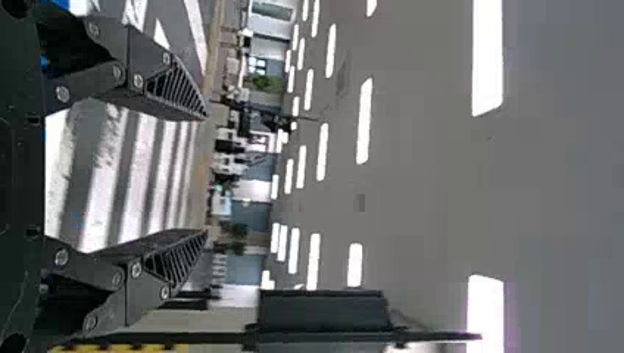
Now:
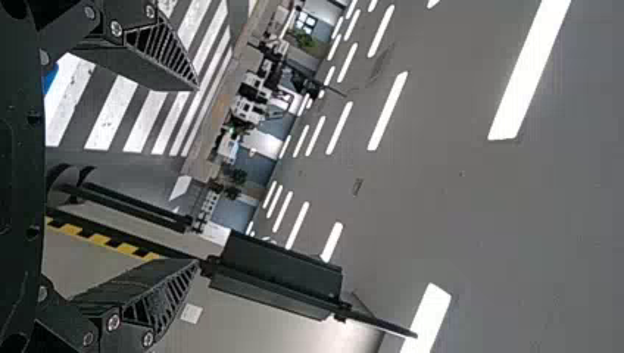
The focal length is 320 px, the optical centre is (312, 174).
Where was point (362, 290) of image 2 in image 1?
[404, 304]
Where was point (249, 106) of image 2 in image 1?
[229, 159]
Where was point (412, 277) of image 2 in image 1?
[450, 273]
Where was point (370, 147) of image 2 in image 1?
[360, 160]
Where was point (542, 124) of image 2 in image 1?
[522, 84]
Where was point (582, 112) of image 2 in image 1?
[557, 61]
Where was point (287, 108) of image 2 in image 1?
[266, 149]
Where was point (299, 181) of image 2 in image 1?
[301, 215]
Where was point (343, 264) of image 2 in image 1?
[378, 285]
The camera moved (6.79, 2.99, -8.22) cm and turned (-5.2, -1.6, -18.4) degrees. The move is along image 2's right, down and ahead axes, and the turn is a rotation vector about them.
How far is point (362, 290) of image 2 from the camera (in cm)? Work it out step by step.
Match in image 1: (404, 304)
Lens distortion: small
Without the rotation = (404, 304) rotated by (5.2, 1.6, 18.4) degrees = (370, 295)
Shift in x = 370 - 362 = 8 px, too small to triangulate
Estimated depth ≈ 319.6 cm
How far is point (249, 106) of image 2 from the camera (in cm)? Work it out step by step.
Match in image 1: (229, 159)
Lens distortion: small
Without the rotation = (229, 159) rotated by (5.2, 1.6, 18.4) degrees = (251, 106)
Shift in x = 251 - 249 = 2 px, too small to triangulate
Estimated depth ≈ 905.5 cm
